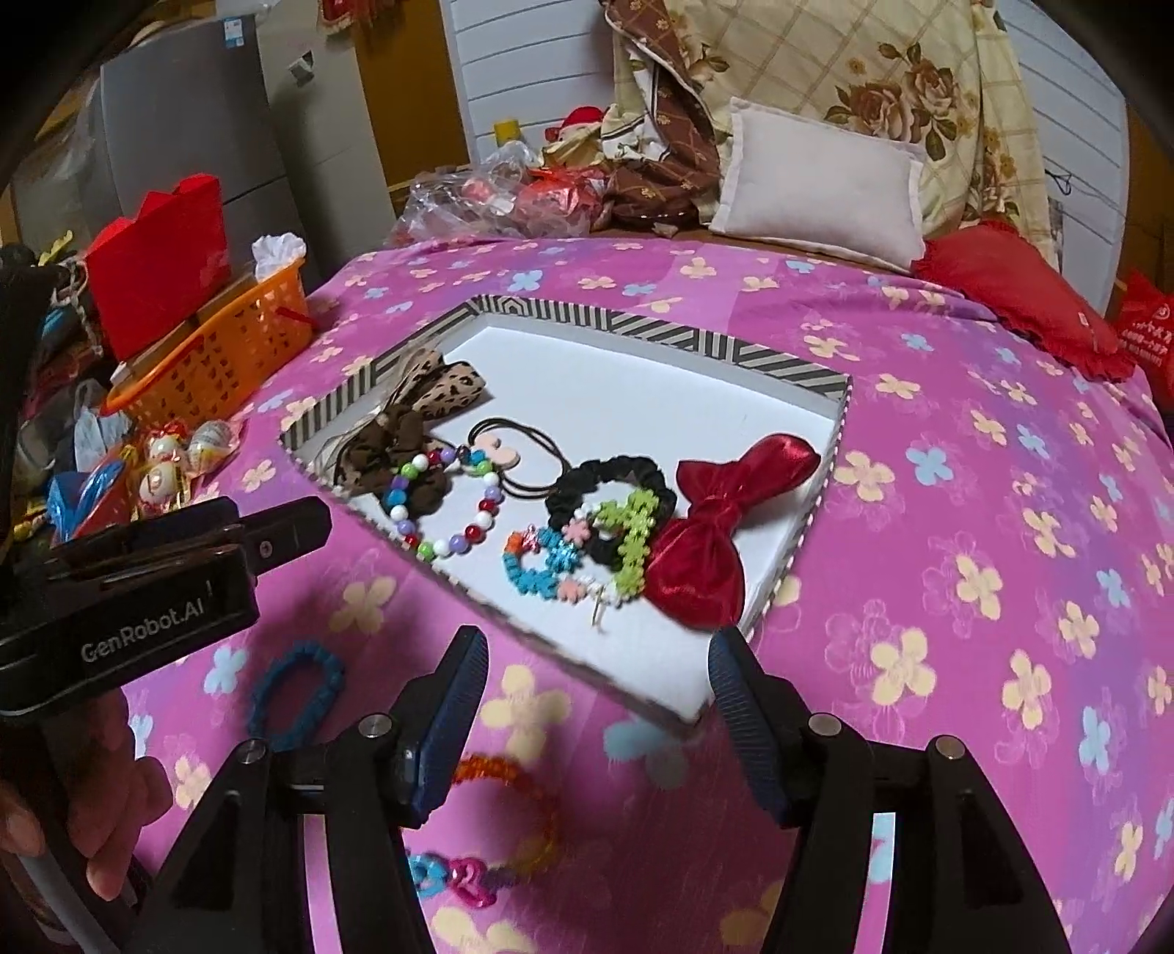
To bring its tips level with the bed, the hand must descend 2.3 inches.
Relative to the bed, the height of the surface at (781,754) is 3.8 inches.
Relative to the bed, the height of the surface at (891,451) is 0.0 inches.
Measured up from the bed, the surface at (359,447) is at 1.2 inches.
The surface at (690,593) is 0.8 inches above the bed.
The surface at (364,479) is 0.8 inches above the bed.
